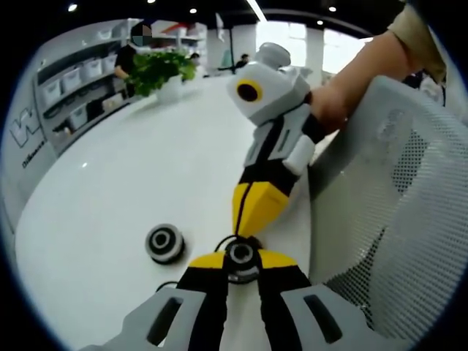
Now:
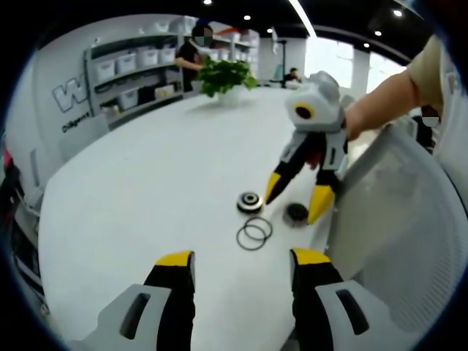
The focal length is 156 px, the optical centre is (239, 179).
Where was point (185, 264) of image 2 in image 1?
on the gripper
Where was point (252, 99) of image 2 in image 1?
[195, 90]
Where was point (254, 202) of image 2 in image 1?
[170, 245]
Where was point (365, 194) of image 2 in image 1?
[358, 189]
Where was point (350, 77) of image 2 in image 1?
[304, 56]
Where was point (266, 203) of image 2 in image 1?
[182, 250]
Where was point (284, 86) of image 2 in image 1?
[234, 73]
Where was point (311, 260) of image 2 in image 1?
on the gripper
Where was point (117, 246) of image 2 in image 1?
out of view
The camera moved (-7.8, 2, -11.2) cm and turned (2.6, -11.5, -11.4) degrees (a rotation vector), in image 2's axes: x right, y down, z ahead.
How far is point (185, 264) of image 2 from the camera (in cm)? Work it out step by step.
Match in image 1: it moves with the camera, so can't triangulate
Depth by eye ~ 8.4 cm
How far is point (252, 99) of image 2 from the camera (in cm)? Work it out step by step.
Match in image 1: (195, 90)
Lens distortion: too large to triangulate
Depth by eye ~ 97.3 cm
